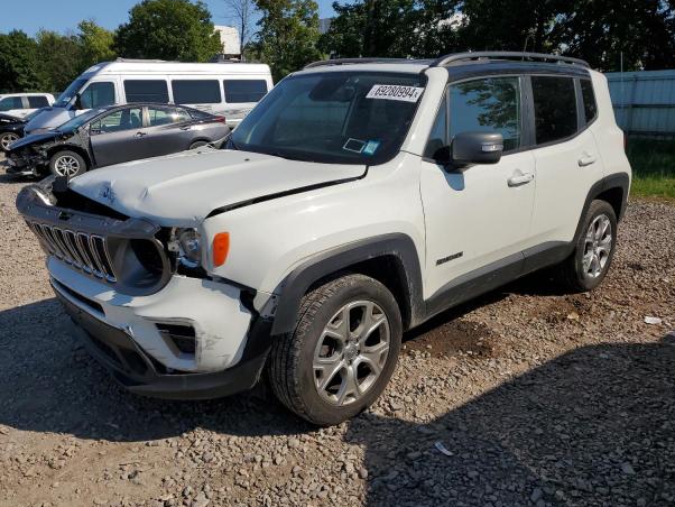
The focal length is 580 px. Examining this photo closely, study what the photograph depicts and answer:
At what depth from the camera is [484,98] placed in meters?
3.77

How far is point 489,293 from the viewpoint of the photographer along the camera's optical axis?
501 cm

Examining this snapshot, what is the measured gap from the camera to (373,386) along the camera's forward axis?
10.4 feet

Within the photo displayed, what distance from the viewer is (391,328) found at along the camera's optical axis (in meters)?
3.17

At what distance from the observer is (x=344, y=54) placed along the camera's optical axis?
2660 centimetres

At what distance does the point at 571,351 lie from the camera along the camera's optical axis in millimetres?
3954

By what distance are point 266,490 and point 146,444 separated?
766mm

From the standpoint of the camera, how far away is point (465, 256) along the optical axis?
354 centimetres

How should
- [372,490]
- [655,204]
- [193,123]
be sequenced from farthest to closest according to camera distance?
1. [193,123]
2. [655,204]
3. [372,490]

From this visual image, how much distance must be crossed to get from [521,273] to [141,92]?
12.9 m

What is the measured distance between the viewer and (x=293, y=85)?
13.9ft

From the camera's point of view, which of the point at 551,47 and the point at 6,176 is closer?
the point at 6,176

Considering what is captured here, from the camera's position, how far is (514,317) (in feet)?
14.7

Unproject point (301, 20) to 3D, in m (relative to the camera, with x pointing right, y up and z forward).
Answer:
(-2.26, 14.45, 36.05)

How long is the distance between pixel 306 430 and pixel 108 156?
32.5 feet

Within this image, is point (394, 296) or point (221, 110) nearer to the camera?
point (394, 296)

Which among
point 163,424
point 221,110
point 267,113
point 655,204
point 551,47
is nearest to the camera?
point 163,424

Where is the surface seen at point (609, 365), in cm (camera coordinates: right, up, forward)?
(176, -72, 375)

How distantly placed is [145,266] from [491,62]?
2.70m

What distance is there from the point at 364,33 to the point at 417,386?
24868mm

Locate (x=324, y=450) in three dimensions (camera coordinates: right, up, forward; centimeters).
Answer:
(-6, -99, 293)

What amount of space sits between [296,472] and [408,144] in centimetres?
182

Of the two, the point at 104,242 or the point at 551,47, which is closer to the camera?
the point at 104,242
